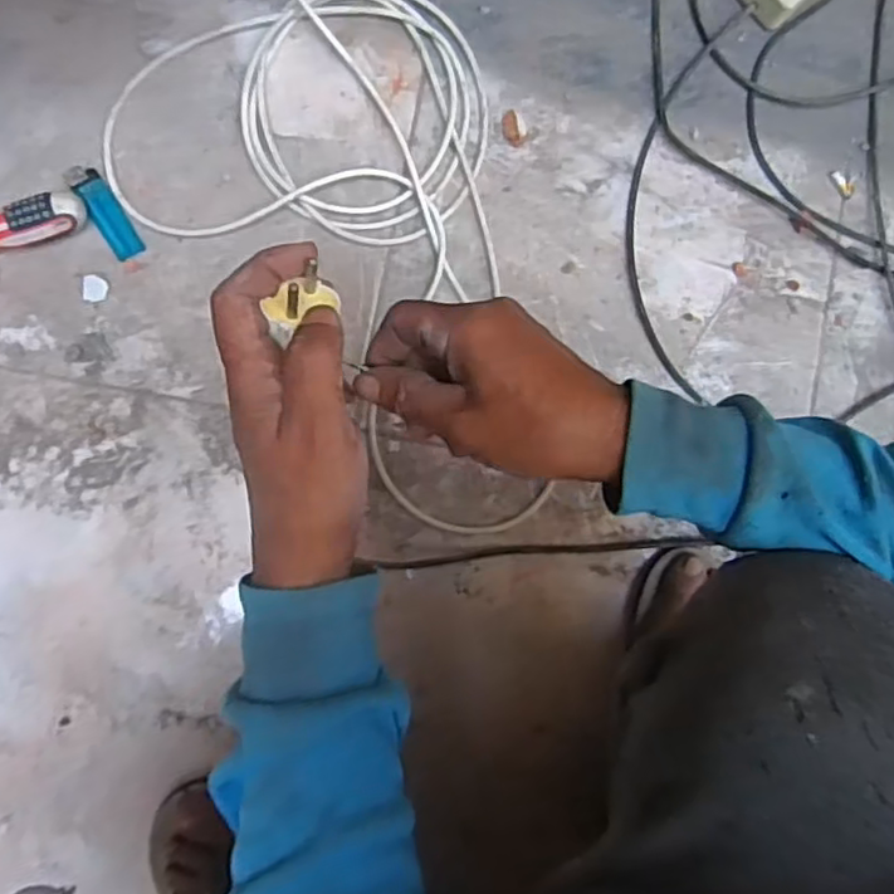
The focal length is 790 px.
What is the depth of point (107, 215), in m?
0.622
